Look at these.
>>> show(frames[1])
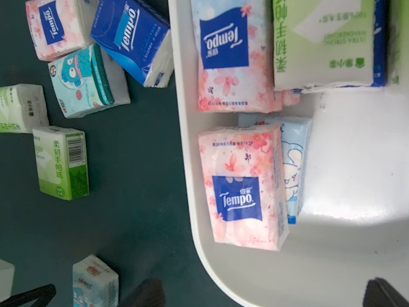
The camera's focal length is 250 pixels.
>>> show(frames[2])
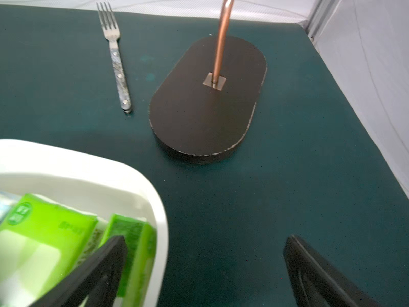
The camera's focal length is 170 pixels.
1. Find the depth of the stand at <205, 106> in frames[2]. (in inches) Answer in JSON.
{"estimate_in": 9}
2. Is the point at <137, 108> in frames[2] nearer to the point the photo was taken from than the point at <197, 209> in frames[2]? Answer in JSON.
{"estimate": false}
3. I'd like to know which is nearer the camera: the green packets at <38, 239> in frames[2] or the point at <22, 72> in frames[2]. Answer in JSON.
{"estimate": "green packets at <38, 239> in frames[2]"}
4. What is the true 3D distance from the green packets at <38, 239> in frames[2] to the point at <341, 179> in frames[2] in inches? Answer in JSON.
{"estimate_in": 11}
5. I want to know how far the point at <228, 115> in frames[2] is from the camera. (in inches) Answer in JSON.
{"estimate_in": 9}
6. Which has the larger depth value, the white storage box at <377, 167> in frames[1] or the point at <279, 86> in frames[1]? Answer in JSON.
{"estimate": "white storage box at <377, 167> in frames[1]"}
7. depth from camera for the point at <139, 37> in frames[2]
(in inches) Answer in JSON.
{"estimate_in": 12}
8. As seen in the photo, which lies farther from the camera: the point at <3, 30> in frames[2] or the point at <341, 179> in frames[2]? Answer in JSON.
{"estimate": "point at <3, 30> in frames[2]"}
